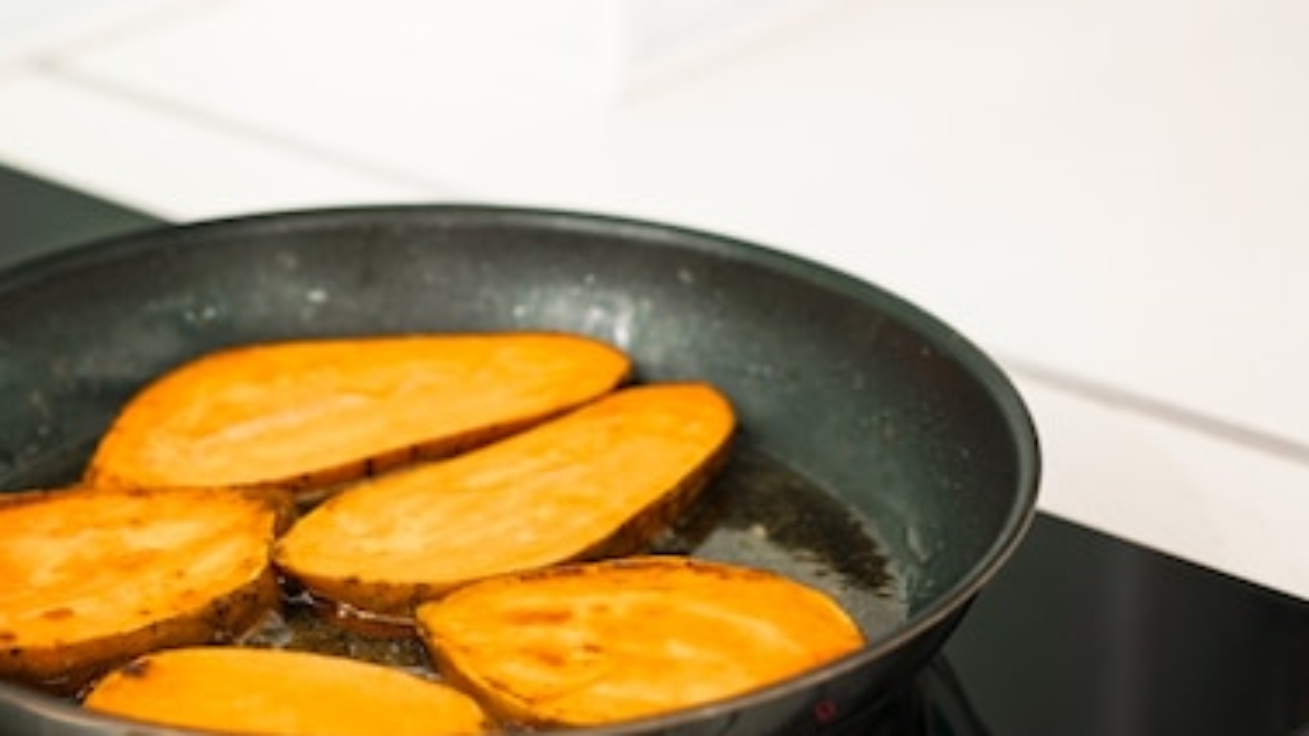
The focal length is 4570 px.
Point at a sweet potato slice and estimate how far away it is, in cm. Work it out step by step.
Location: (342, 404)
Opposite edges: (98, 446), (626, 362)
Size in pixels = √((626 - 98)² + (446 - 362)²) = 535 px
Physical size ≈ 12.2 cm
Depth = focal length × physical size / size in pixels = 4570 × 12.2 / 535 = 104.2 cm
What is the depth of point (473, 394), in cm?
104.7
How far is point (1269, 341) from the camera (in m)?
1.145
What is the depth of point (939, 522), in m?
1.012
